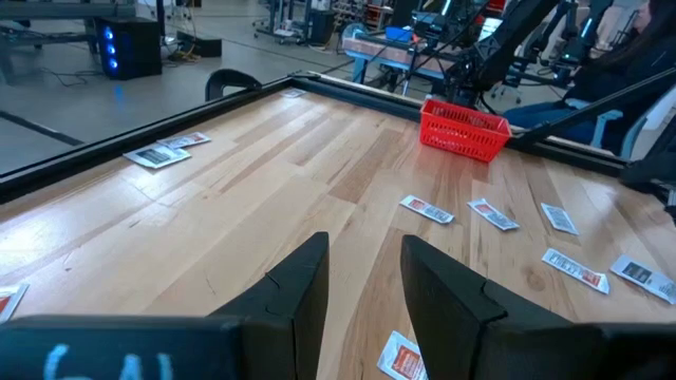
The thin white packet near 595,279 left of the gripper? nope
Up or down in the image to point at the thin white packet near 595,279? down
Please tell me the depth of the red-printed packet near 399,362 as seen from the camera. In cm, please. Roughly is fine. 24 centimeters
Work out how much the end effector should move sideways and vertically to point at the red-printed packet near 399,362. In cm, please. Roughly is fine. 3 centimeters to the right, then 14 centimeters down
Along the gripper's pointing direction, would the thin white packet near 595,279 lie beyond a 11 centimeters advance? yep
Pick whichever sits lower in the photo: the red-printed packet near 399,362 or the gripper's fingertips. the red-printed packet near 399,362
